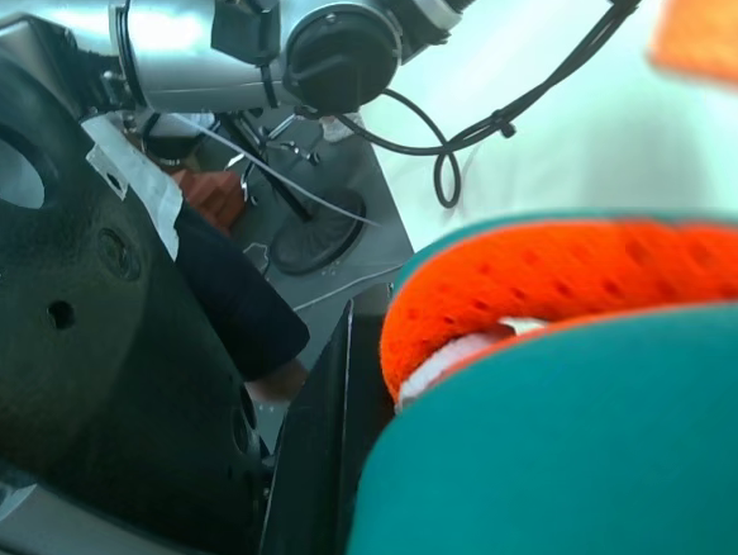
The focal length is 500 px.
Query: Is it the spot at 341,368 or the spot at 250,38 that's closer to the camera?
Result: spot at 341,368
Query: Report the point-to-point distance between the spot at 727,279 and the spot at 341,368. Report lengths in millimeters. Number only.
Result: 51
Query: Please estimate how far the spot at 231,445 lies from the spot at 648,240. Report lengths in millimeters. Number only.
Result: 256
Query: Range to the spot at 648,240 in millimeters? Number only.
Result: 62
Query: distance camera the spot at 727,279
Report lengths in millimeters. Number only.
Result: 60
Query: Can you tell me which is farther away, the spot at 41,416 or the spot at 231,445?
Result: spot at 231,445
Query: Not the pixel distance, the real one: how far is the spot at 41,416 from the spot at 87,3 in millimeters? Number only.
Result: 223
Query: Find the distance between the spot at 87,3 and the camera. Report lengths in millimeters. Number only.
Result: 265
